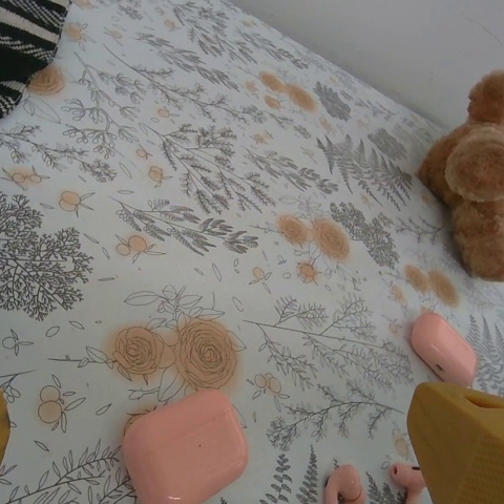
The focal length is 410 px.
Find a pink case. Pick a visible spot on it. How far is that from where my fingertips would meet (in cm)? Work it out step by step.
Where the fingertips would meet: pixel (207, 406), depth ≈ 9.3 cm
Pink case: pixel (186, 448), depth ≈ 18.5 cm
Ahead = object depth - fingertip depth = 18.5 - 9.3 = 9.2 cm
Right of the fingertips ≈ -0.8 cm
Down from the fingertips ≈ 5.4 cm
Total distance = √(ahead² + right² + down²) = √(9.2² + (-0.8)² + 5.4²) = 10.7 cm
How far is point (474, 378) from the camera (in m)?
0.324
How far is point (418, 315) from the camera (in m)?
0.363
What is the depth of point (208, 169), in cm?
32.3
